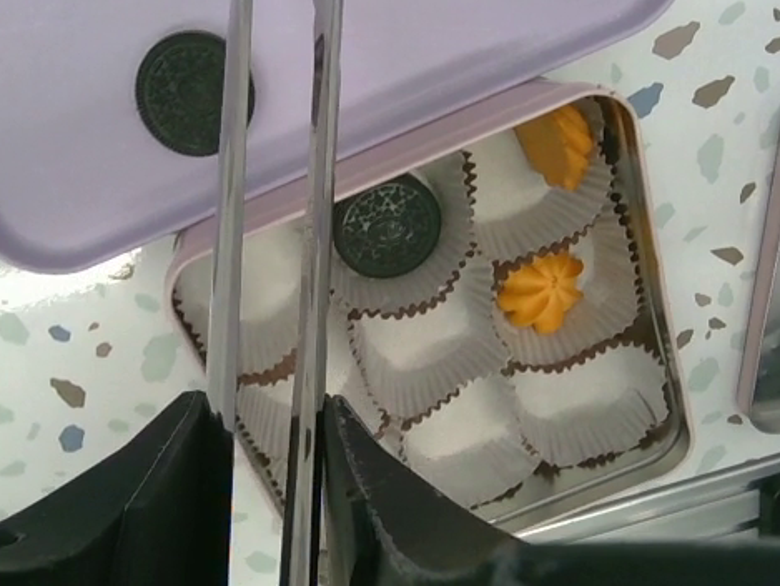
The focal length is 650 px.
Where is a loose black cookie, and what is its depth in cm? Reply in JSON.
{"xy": [175, 92], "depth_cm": 24.5}
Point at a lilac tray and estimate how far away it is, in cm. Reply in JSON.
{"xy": [7, 44], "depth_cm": 24.5}
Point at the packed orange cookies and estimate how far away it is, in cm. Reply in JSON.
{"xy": [541, 295], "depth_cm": 28.6}
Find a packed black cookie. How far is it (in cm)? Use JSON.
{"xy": [388, 227], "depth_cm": 27.0}
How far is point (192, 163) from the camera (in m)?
0.267
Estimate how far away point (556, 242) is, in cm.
26.5
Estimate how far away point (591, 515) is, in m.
0.368
